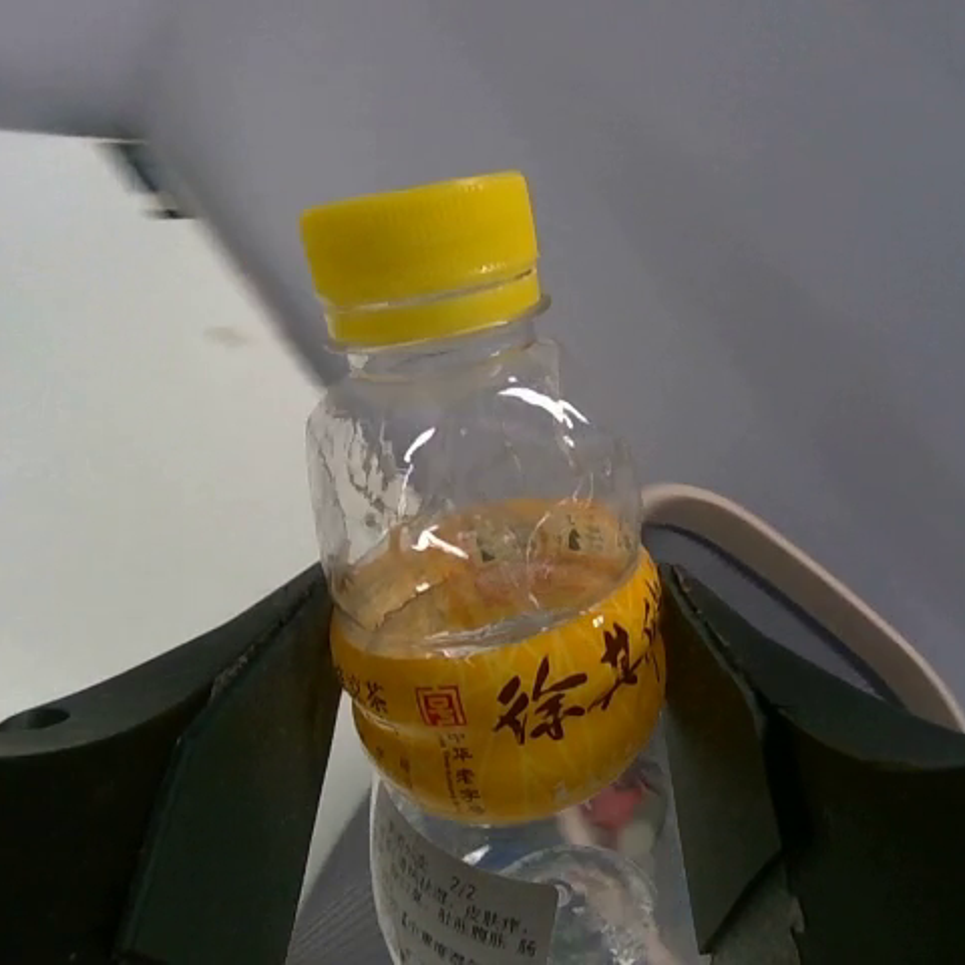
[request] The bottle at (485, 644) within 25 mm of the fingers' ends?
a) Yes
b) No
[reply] b
